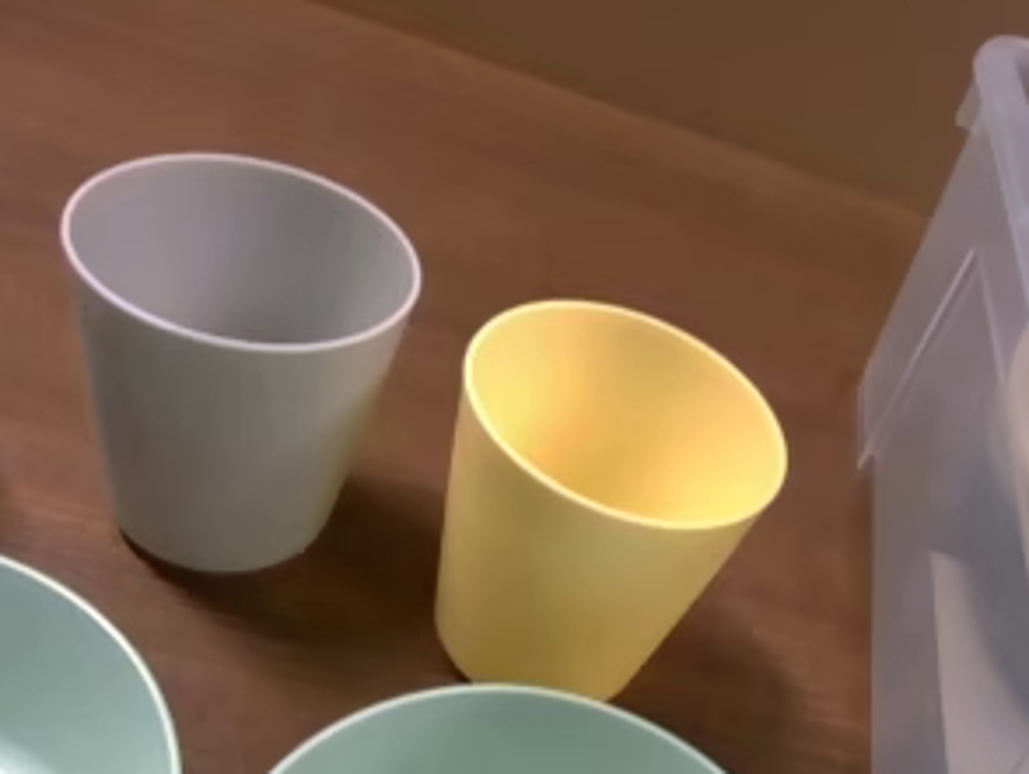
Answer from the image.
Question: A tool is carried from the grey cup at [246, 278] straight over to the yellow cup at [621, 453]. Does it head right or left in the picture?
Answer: right

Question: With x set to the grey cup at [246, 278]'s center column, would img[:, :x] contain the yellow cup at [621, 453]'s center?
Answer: no

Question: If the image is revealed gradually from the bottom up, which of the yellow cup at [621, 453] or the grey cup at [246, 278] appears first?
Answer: the yellow cup

